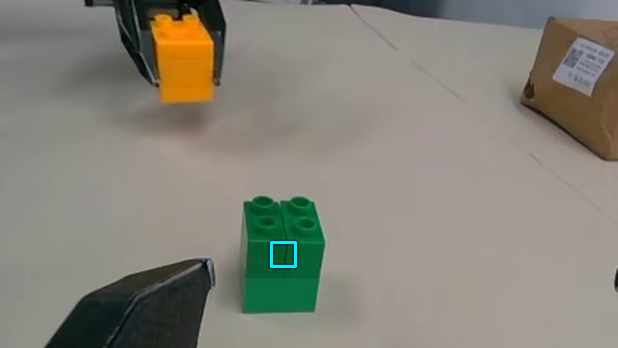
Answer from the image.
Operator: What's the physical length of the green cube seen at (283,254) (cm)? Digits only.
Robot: 4.8
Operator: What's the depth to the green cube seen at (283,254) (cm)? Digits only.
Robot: 23.7
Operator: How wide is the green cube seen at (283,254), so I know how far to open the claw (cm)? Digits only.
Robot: 3.1
